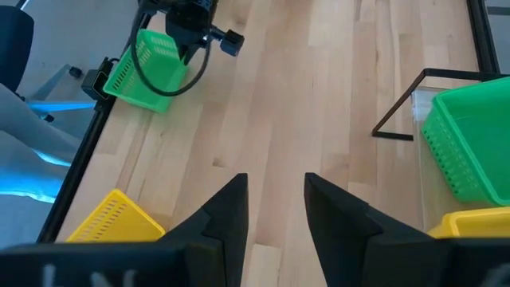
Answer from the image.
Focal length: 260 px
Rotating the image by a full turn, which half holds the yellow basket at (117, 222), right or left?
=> left
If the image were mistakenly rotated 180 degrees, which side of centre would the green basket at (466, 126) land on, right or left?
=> left
